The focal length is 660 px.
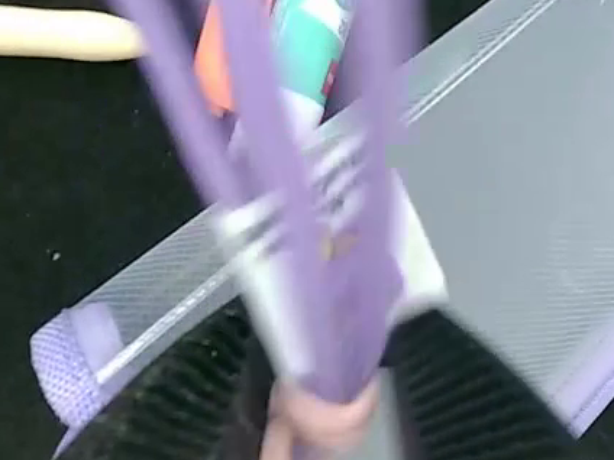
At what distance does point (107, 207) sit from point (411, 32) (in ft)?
0.301

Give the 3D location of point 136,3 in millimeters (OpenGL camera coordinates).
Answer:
(-40, 54, -158)

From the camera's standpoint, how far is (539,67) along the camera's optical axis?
0.185 m

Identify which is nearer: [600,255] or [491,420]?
[491,420]

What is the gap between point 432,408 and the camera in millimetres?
94

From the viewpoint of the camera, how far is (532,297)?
0.195m

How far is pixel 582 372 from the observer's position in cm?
20.3

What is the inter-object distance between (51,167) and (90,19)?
1.43 inches

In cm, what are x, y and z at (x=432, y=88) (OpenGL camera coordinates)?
(3.5, 3.9, -17.8)

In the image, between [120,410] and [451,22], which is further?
[451,22]

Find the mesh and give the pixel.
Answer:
[593,142]

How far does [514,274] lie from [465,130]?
0.046 metres

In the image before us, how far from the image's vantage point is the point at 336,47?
15.9cm

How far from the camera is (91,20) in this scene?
15.7 centimetres

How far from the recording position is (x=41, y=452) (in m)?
0.168

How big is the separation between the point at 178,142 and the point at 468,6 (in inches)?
3.57

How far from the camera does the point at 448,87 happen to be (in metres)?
0.179
